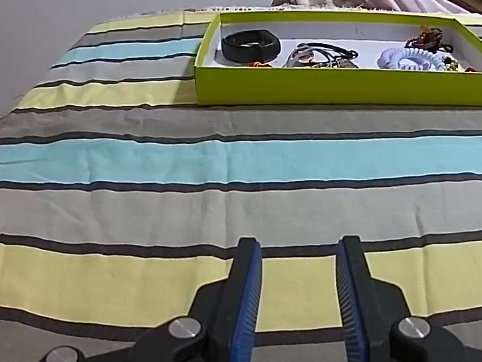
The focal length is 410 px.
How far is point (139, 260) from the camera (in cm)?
19.9
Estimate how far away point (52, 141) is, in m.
0.279
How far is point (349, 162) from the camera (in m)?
0.272
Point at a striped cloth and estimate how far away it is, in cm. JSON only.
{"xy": [112, 195], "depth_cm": 23.8}
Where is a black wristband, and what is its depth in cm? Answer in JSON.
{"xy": [234, 44], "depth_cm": 38.6}
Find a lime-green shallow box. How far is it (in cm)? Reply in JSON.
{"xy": [367, 32], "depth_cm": 45.0}
